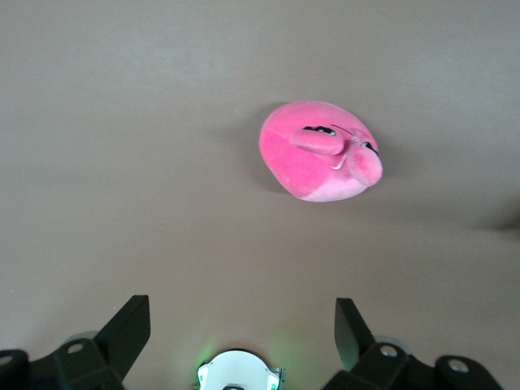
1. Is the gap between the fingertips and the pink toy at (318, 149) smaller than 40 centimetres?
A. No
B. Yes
B
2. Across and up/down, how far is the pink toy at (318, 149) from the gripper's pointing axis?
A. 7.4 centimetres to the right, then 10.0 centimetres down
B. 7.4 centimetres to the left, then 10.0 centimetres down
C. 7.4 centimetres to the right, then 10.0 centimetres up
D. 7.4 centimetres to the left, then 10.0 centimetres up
C
